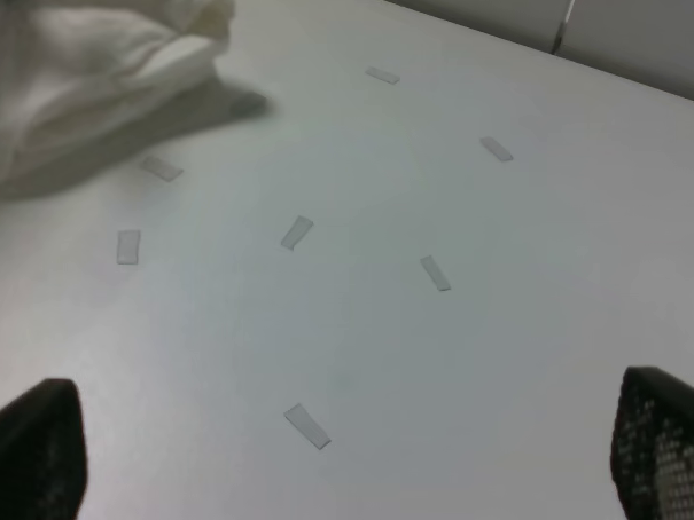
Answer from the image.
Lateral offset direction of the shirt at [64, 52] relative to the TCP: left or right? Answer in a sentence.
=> Aligning the TCP with the shirt at [64, 52] requires a shift to the left.
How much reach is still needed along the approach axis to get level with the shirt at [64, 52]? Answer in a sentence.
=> Looking down the gripper's axis, the fingertips are behind the shirt at [64, 52] by 33.6 cm.
